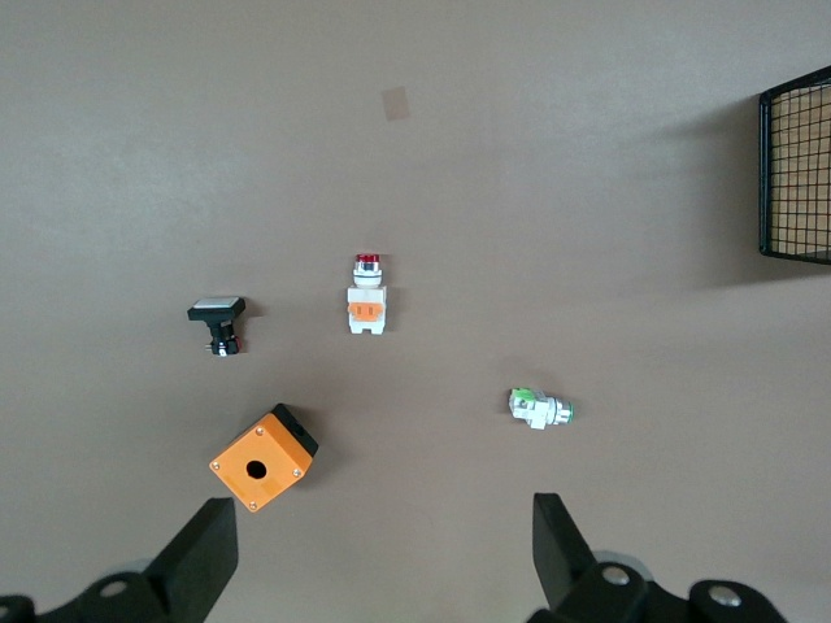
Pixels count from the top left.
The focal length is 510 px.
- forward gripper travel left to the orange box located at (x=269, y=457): 34.5 cm
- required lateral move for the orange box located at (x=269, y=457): left
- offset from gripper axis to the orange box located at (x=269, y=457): left by 14.5 cm and down by 11.3 cm
